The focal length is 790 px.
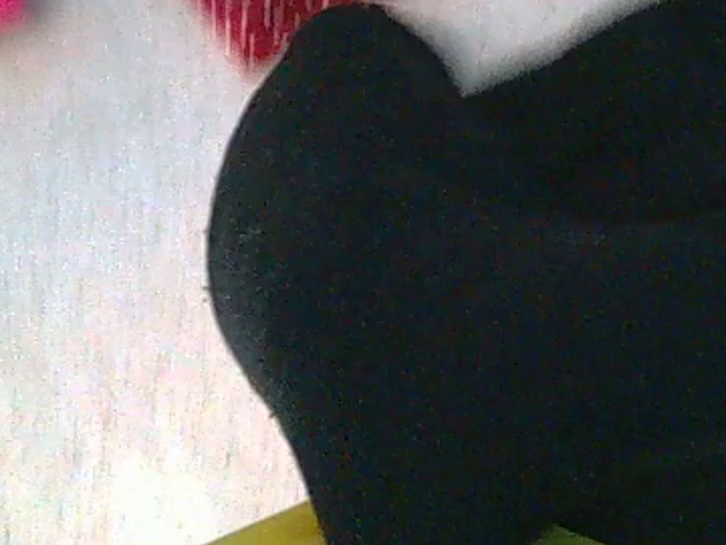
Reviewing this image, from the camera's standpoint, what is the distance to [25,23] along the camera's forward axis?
510 mm

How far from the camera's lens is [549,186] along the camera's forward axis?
333mm

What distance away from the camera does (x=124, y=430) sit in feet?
1.25

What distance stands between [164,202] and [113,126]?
68 millimetres

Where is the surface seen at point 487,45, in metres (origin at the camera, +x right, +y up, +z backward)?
(0.063, 0.114, -0.391)

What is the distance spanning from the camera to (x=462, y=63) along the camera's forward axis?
1.282ft

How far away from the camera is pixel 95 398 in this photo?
394 mm

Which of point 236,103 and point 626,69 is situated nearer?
point 626,69

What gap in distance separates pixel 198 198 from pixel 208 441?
126 mm

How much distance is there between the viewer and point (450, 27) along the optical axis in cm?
40.0

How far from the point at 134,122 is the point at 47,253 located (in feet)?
0.29

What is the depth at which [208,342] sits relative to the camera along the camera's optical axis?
0.38 metres

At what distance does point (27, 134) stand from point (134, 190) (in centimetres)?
9.6

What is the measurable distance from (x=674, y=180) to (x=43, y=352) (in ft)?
1.04

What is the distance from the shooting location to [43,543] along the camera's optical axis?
0.38 metres

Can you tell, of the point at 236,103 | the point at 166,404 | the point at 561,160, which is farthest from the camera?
the point at 236,103

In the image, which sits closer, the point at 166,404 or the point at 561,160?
the point at 561,160

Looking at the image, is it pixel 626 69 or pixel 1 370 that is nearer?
pixel 626 69

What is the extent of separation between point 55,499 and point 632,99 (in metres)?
0.32

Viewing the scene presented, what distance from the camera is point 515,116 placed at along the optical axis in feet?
1.17

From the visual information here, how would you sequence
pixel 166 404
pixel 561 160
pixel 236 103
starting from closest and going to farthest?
pixel 561 160 < pixel 166 404 < pixel 236 103

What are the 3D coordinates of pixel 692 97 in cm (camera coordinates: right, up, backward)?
(14.1, 7.5, -32.9)

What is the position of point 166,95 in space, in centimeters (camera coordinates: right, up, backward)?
(-11.2, 10.1, -44.8)
